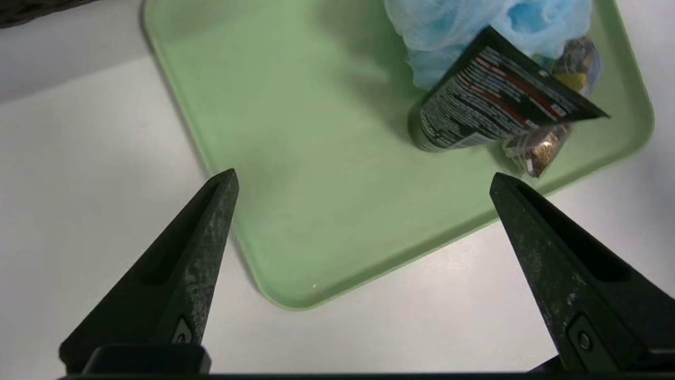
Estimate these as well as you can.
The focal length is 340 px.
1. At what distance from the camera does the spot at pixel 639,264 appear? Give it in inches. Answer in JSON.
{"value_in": 12.5}
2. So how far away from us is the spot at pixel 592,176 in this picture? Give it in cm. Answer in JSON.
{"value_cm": 31.2}
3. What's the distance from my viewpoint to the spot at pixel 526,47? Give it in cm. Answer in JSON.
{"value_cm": 20.3}
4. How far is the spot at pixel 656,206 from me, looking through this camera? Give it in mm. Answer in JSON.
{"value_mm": 322}
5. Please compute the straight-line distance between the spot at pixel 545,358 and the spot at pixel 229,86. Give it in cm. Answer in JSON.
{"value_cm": 35.7}
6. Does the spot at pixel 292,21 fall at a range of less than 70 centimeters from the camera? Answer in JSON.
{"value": true}
